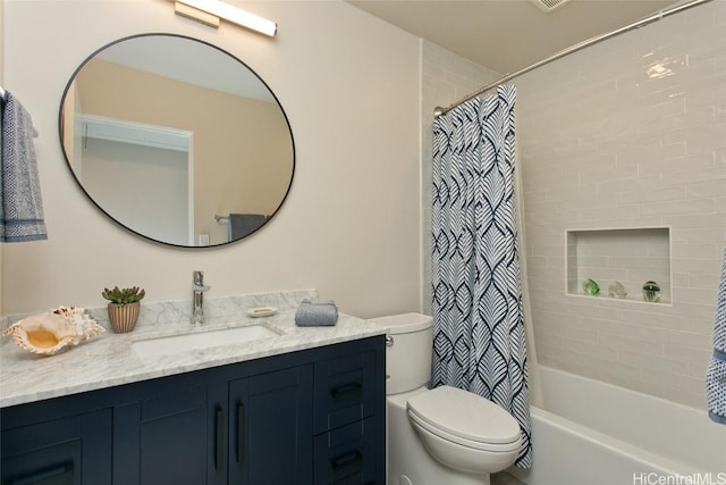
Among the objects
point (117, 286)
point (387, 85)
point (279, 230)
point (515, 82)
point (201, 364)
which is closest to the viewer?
point (201, 364)

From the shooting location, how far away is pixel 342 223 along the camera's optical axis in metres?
1.88

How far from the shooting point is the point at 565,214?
2252 mm

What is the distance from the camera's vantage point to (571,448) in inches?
57.2

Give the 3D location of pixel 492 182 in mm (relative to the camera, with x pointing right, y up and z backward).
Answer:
(658, 304, -1760)

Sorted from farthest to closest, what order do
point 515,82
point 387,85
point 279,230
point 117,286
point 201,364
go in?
point 515,82 → point 387,85 → point 279,230 → point 117,286 → point 201,364

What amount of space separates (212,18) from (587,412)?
278 centimetres

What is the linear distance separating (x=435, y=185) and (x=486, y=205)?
509 mm

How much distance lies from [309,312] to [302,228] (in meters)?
0.53

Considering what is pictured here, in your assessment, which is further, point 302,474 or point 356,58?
point 356,58

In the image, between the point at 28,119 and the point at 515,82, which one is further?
the point at 515,82

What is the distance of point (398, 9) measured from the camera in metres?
1.96

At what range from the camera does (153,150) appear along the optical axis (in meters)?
1.39

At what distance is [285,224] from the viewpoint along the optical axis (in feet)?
5.53

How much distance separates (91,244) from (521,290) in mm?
1839

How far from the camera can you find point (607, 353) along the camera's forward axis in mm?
2035

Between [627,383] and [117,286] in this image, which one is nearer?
[117,286]

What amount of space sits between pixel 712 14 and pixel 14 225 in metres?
2.99

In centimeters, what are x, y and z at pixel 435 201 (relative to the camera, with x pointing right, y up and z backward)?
(46, 26, -223)

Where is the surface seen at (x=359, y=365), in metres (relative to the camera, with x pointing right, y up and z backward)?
(-0.01, -0.44, -1.24)

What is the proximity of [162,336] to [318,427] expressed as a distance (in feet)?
2.11

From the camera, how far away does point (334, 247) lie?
1.85 metres

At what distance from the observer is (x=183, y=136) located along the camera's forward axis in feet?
4.76
